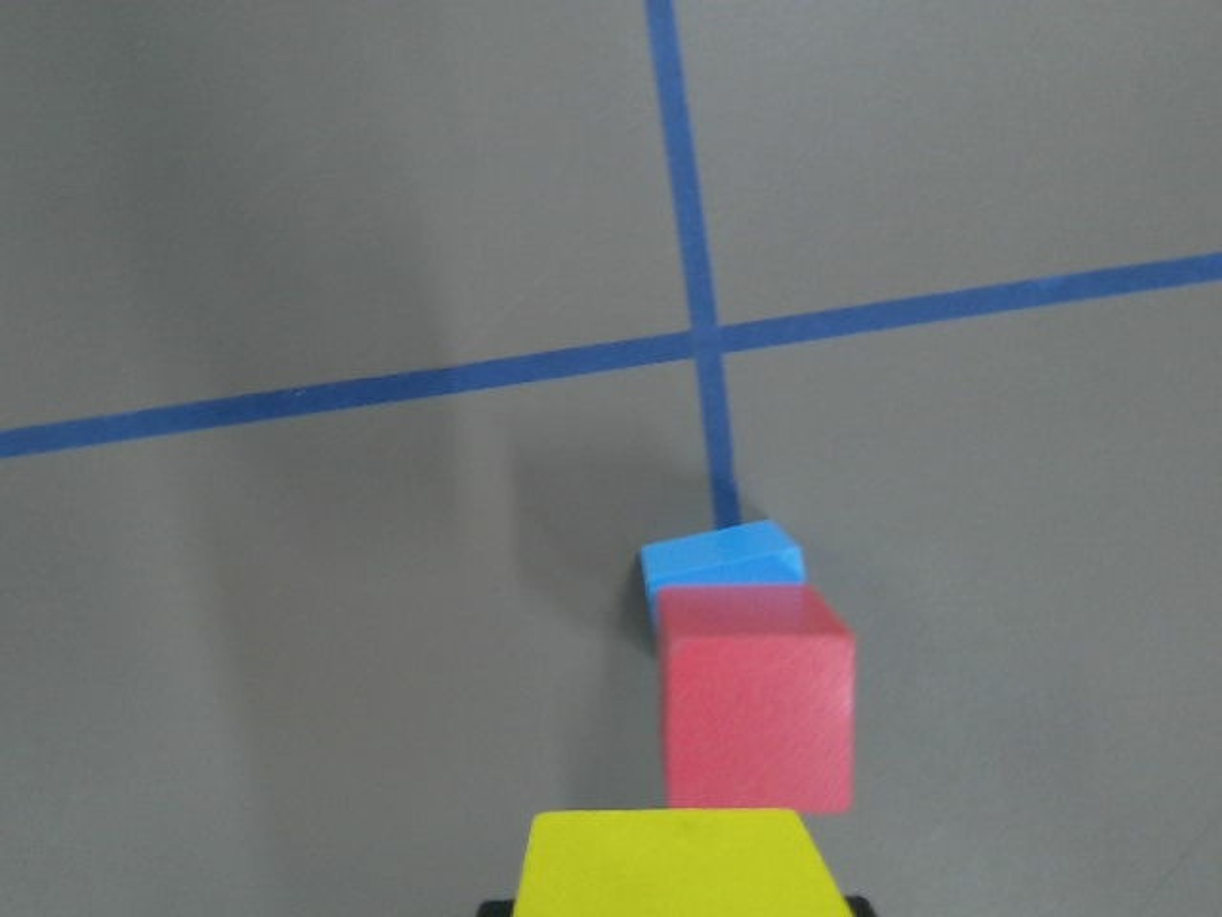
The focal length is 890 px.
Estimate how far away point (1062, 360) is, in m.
0.326
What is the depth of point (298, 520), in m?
0.326
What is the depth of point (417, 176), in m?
0.312
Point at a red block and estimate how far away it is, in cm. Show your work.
Pixel: (755, 698)
Endpoints: (663, 699), (854, 699)
Span in the image = 854 - 663 = 191 px
Real span ~ 5.2 cm
Distance = focal length * real span / span in the image = 890 * 5.2 / 191 = 24.2 cm
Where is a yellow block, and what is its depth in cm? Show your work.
Pixel: (667, 862)
Endpoints: (524, 862), (825, 862)
Span in the image = 825 - 524 = 301 px
Real span ~ 4.8 cm
Distance = focal length * real span / span in the image = 890 * 4.8 / 301 = 14.2 cm
